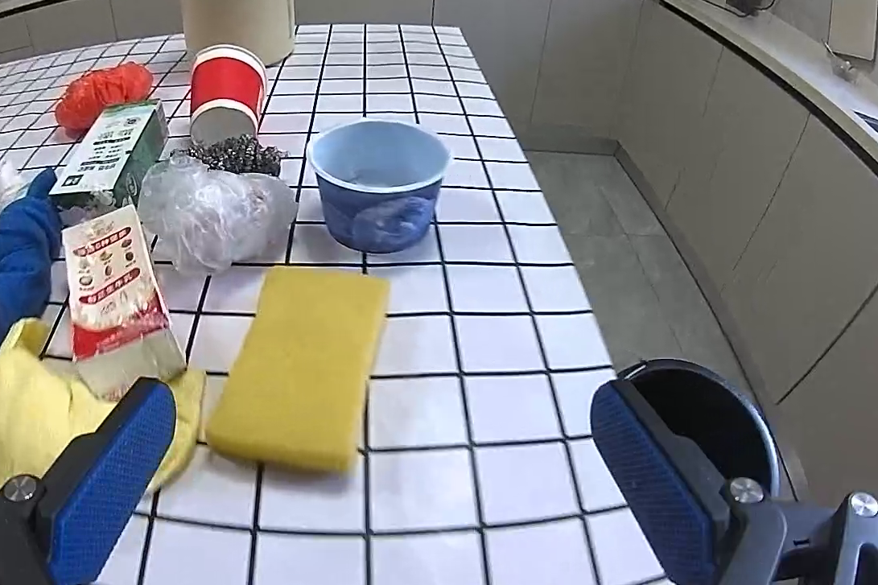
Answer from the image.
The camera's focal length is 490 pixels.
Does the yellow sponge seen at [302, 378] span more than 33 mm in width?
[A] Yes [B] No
A

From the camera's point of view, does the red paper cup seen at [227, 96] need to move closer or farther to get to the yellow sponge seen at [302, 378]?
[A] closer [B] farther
A

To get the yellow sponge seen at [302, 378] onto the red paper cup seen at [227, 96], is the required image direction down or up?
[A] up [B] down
A

